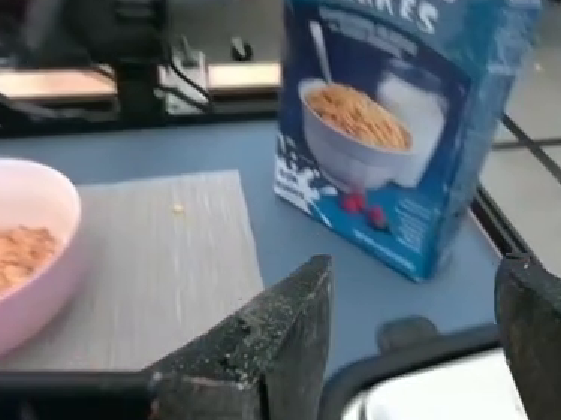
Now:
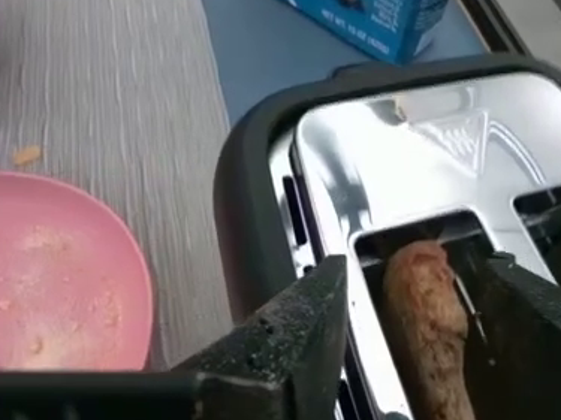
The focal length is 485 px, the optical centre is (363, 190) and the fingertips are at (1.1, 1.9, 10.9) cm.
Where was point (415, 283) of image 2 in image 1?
out of view
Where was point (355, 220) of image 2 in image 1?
out of view
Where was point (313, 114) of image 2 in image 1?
[374, 393]
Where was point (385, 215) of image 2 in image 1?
out of view
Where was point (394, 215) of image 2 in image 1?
out of view
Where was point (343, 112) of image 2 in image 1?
[393, 389]
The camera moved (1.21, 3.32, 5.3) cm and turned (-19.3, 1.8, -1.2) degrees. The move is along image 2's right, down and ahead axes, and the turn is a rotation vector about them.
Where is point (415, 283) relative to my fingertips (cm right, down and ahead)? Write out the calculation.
Match in image 1: out of view, so can't triangulate
Estimated depth ≈ 11.7 cm
Right of the camera = (x − centre x) × depth ÷ focal length = (415 − 363) × 11.7 ÷ 485 = 1.3 cm
Down from the camera = (y − centre y) × depth ÷ focal length = (283 − 190) × 11.7 ÷ 485 = 2.2 cm
Offset = (right, down, depth) − fingertips = (1.3, 2.2, 11.7) − (1.1, 1.9, 10.9) = (0.2, 0.3, 0.8) cm
If I closed now, would that point be between the fingertips? maybe
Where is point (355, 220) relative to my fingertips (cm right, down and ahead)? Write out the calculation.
Match in image 1: out of view, so can't triangulate
Estimated depth ≈ 12.4 cm
Right of the camera = (x − centre x) × depth ÷ focal length = (355 − 363) × 12.4 ÷ 485 = -0.2 cm
Down from the camera = (y − centre y) × depth ÷ focal length = (220 − 190) × 12.4 ÷ 485 = 0.8 cm
Offset = (right, down, depth) − fingertips = (-0.2, 0.8, 12.4) − (1.1, 1.9, 10.9) = (-1.3, -1.1, 1.5) cm
If I closed now, would that point be between the fingertips? no
